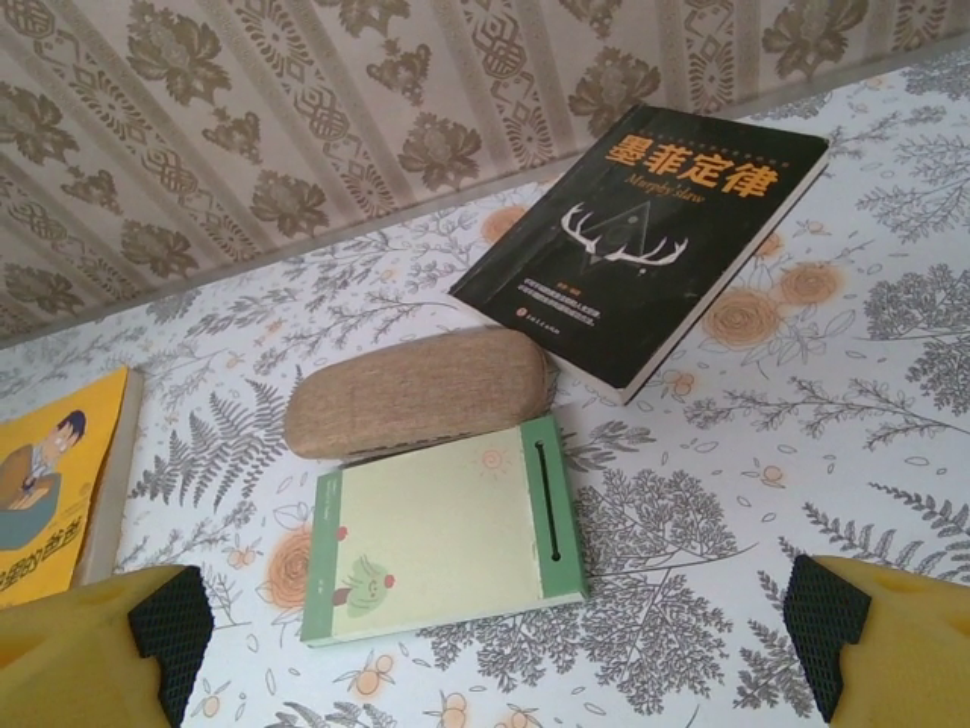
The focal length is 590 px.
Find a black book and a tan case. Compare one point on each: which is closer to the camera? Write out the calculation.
Black book: at (608, 272), depth ~ 35.8 cm
Tan case: at (456, 385), depth ~ 31.9 cm
Comparison: 31.9 < 35.8
Closer: tan case
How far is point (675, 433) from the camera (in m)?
0.30
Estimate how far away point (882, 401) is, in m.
0.28
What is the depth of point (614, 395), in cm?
31.6
